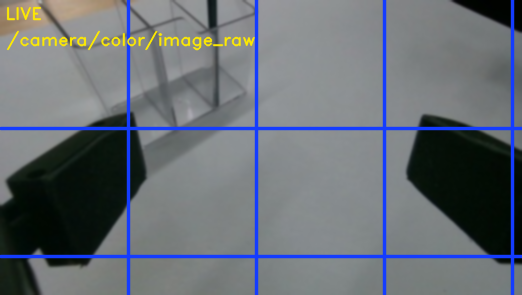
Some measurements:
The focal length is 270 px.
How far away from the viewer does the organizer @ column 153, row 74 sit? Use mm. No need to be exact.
approximately 176mm
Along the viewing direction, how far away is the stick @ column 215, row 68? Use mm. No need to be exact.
approximately 212mm
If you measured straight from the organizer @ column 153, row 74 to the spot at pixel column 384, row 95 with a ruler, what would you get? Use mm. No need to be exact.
approximately 242mm
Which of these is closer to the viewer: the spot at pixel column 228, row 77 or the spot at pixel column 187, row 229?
the spot at pixel column 187, row 229
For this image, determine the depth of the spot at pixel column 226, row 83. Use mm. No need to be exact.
approximately 238mm
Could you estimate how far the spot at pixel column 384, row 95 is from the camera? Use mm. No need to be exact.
approximately 298mm
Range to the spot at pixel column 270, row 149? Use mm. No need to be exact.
approximately 239mm
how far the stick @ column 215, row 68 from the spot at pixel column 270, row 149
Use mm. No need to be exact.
approximately 83mm
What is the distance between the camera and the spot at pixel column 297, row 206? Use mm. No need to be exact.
approximately 210mm
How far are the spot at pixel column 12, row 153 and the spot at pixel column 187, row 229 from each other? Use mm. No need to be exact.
approximately 153mm
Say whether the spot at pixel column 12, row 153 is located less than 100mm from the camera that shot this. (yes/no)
no
